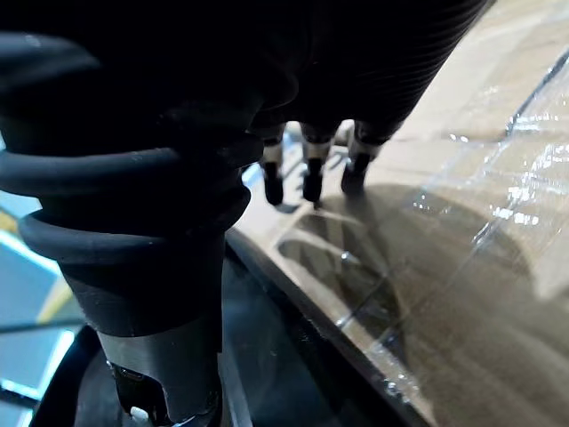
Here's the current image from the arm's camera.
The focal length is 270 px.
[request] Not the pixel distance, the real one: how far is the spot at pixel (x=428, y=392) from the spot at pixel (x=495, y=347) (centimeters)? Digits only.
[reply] 2.7
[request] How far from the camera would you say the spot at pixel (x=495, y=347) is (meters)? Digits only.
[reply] 0.090
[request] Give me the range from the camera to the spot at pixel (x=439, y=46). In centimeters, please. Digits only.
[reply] 6.7
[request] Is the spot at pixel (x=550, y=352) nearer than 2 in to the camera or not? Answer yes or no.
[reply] No
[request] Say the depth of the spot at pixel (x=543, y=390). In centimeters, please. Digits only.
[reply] 7.8
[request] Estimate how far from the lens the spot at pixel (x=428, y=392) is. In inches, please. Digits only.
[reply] 3.6
